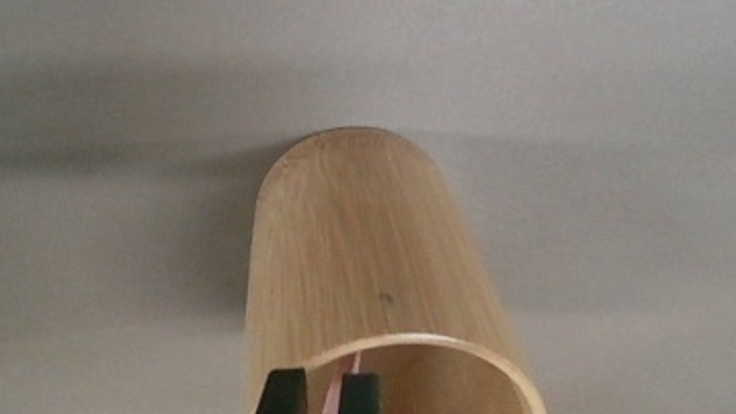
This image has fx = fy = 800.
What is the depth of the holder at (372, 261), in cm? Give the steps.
True size ≈ 7.7 cm
Opposite edges: (248, 304), (506, 315)
Apparent size = √((506 − 248)² + (315 − 304)²) = 258 px
Distance = focal length × true size / apparent size = 800 × 7.7 / 258 = 23.9 cm
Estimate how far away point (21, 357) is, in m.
0.33
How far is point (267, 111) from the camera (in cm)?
30.1
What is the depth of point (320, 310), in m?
0.21
